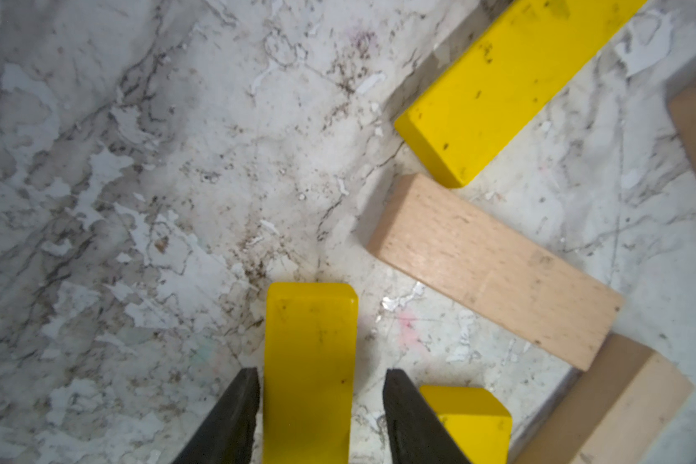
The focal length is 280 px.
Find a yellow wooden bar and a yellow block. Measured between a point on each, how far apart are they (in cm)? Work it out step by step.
Yellow wooden bar: at (474, 417), depth: about 9.7 cm
Yellow block: at (573, 8), depth: about 8.8 cm
Offset in the image plane: about 13.0 cm
Depth offset = 9.7 - 8.8 = 0.9 cm
Total distance = sqrt(offset in the image plane^2 + depth offset^2) = sqrt(13.0^2 + 0.9^2) = 13.0 cm
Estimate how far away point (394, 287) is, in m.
0.11
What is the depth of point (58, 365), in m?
0.10
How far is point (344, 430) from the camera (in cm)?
8.8
